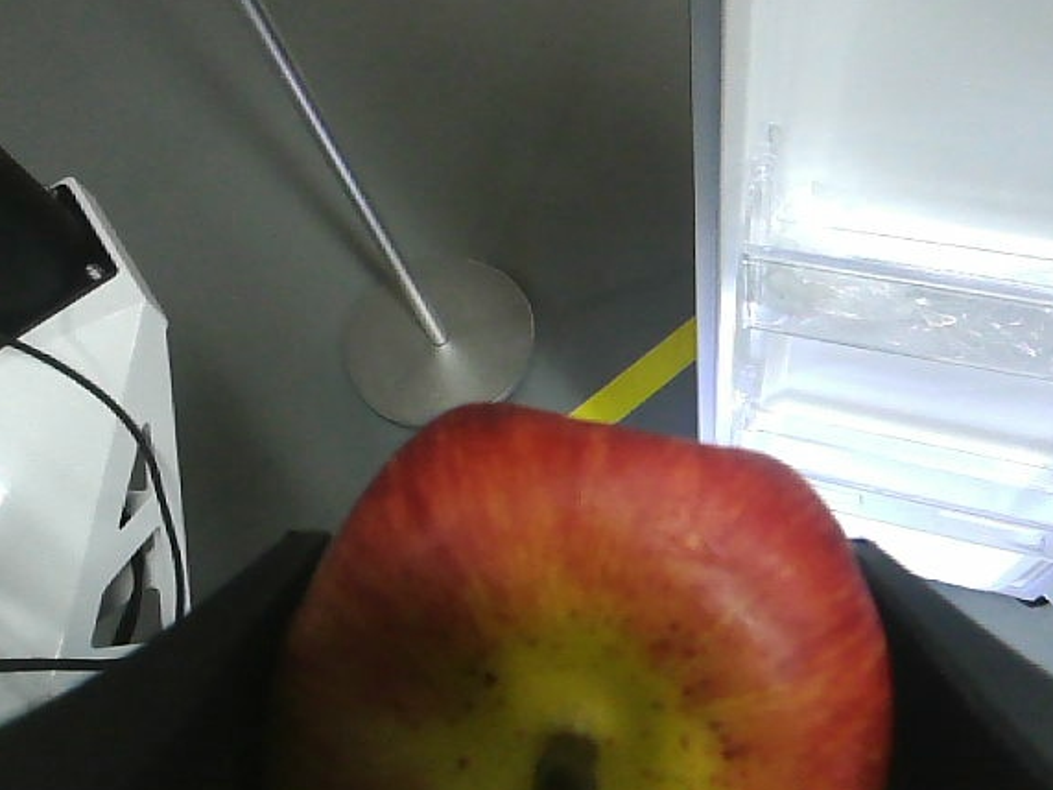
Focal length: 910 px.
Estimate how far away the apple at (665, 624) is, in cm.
9.3
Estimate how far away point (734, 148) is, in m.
0.443
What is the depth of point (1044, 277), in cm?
48.7
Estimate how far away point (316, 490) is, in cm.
123.8
